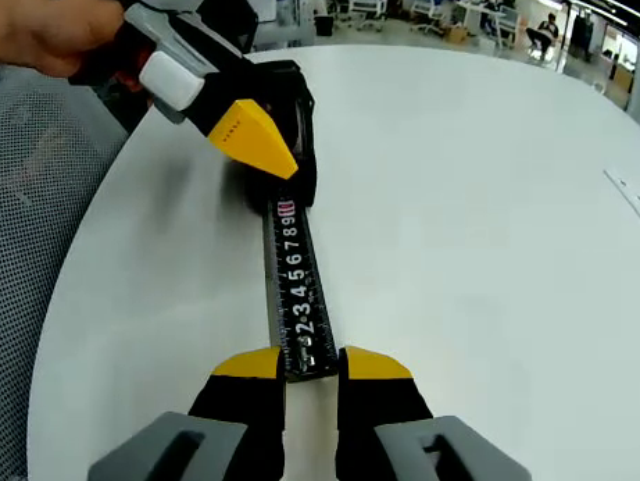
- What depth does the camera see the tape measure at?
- Approximately 10.8 cm
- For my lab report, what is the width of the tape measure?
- Approximately 2.2 cm
